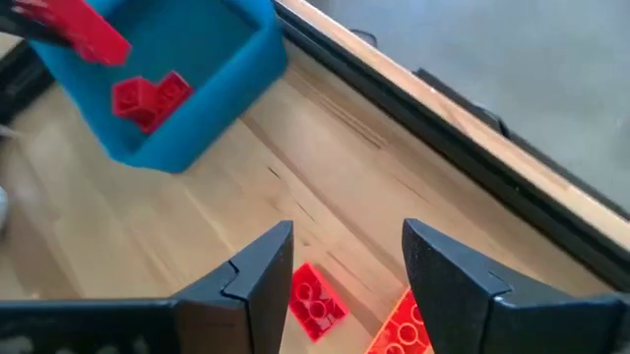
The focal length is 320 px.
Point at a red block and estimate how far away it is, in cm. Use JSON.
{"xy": [318, 308], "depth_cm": 23.0}
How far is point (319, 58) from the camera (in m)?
0.313
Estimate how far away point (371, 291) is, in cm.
24.3
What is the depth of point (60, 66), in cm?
31.2
